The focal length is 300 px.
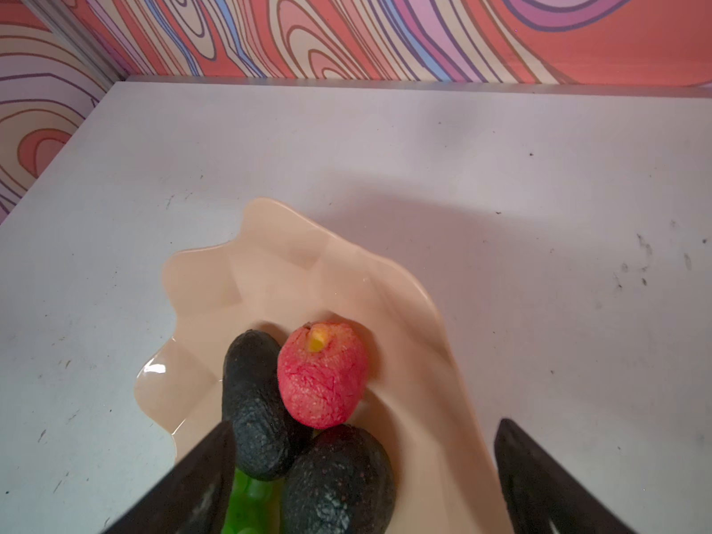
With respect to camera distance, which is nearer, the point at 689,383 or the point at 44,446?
the point at 689,383

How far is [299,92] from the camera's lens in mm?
417

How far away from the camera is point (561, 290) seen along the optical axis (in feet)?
0.763

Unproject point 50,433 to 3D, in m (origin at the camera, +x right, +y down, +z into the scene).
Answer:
(-0.302, 0.155, 0.300)

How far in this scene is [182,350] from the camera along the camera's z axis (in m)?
0.232

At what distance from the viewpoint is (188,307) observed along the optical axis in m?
0.232

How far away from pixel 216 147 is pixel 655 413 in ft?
1.672

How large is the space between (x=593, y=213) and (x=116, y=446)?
18.32 inches

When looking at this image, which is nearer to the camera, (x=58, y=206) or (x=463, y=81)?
(x=463, y=81)

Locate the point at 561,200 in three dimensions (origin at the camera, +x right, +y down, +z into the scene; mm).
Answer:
(182, -56, 262)

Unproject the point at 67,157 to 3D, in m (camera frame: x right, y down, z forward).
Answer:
(-0.481, -0.172, 0.505)

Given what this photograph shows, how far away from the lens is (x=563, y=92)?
310 millimetres

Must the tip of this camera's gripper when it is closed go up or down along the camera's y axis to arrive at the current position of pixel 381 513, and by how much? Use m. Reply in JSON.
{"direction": "down", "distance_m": 0.072}

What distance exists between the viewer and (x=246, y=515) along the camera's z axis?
19.6 cm

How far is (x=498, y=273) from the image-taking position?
0.821ft

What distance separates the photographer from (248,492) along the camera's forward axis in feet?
0.672

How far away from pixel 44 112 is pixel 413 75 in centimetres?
64.4

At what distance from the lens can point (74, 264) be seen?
1.284 ft

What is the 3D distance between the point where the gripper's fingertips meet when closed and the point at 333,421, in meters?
0.087

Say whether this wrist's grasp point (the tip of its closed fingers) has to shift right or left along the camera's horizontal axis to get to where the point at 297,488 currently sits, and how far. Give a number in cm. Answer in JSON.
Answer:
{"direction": "left", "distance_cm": 3.2}

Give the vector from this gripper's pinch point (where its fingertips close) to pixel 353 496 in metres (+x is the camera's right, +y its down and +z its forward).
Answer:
(-0.001, 0.059, 0.058)

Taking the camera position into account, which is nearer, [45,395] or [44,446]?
[44,446]

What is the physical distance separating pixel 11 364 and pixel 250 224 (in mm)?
390

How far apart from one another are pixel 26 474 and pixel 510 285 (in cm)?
47.5

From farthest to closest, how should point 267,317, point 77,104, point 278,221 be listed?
point 77,104, point 267,317, point 278,221

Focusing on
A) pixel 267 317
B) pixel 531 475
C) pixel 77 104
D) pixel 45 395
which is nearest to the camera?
pixel 531 475

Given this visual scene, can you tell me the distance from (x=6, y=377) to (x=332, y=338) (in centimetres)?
42.0
